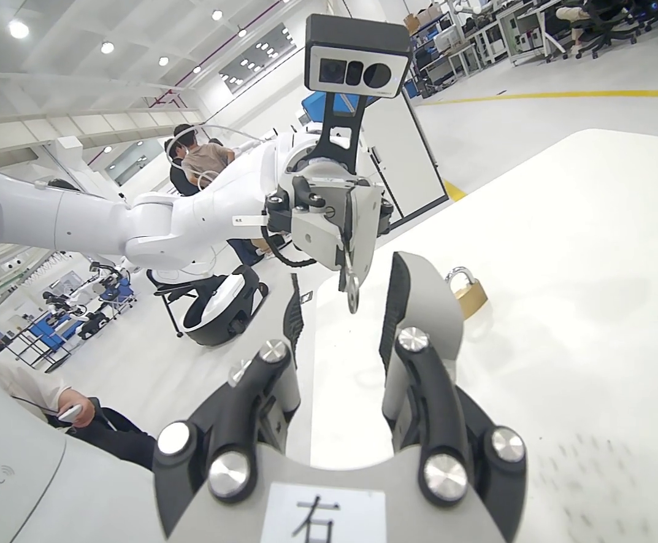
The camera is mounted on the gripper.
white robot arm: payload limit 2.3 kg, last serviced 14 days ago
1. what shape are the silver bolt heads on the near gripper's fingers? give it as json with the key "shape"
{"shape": "round"}
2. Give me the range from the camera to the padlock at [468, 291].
0.33 m
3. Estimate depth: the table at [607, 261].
0.29 m
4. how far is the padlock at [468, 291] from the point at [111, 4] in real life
6.02 m
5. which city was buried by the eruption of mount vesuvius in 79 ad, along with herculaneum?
it was the roman city of pompeii.
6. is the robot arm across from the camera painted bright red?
no, it's white
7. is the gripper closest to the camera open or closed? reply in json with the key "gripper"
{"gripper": "open"}
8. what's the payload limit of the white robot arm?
2.3 kg
